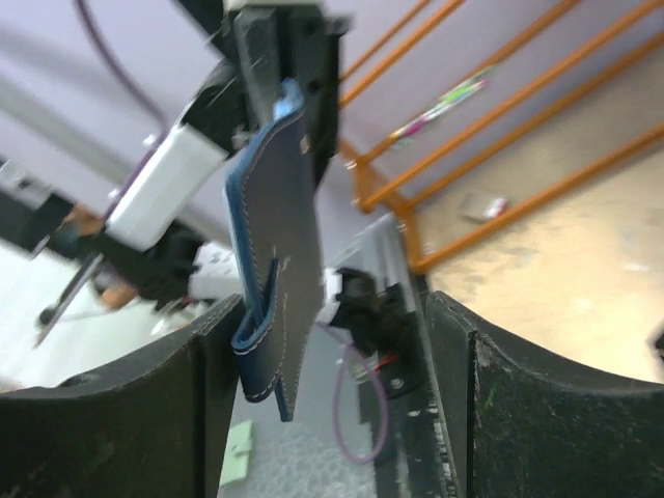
| sensor-to-spot at pixel (100, 371) distance | 80 mm |
| depth of the spot at pixel (223, 118) | 352 mm |
| range to the spot at pixel (521, 156) | 671 mm |
| the spot at pixel (445, 476) behind the spot at pixel (195, 384) (depth) | 384 mm |
| measured depth of the spot at pixel (0, 328) | 2337 mm |
| lens-to-spot at pixel (46, 285) distance | 2634 mm |
| 3D dist the spot at pixel (521, 156) to the spot at pixel (195, 384) | 694 mm |
